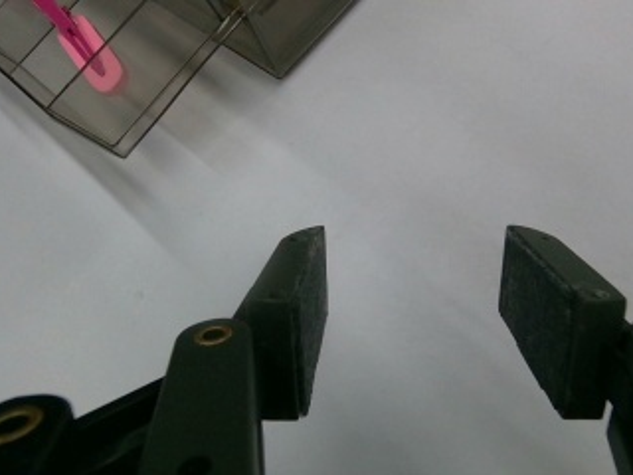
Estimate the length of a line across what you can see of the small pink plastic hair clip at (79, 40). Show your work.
Actual size ≈ 1.4 cm
Edge pixels: (65, 52), (93, 30)
Size in pixels = √((93 - 65)² + (52 - 30)²) = 36 px
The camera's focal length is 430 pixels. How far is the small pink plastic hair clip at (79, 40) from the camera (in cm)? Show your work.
Distance = focal length × actual size / size in pixels = 430 × 1.4 / 36 = 16.7 cm
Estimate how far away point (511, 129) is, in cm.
17.3
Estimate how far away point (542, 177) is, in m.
0.164
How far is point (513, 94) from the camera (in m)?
0.178
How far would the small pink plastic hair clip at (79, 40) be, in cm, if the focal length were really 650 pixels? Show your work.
Distance = focal length × actual size / size in pixels = 650 × 1.4 / 36 = 25.3 cm
